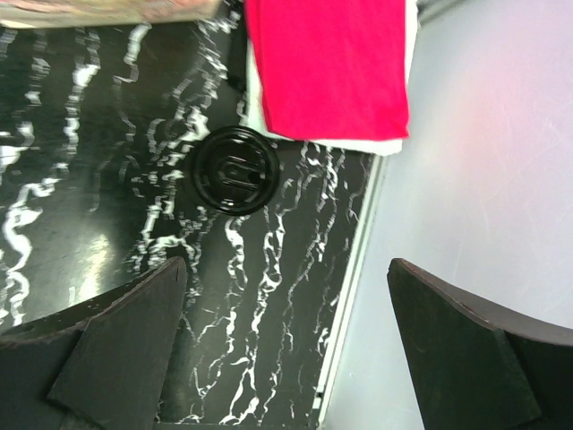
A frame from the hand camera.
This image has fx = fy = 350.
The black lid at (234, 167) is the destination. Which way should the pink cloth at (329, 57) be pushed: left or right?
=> Left.
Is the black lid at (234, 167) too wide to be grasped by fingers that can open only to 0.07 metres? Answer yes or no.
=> Yes.
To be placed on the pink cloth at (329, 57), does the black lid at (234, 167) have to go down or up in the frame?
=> Up.
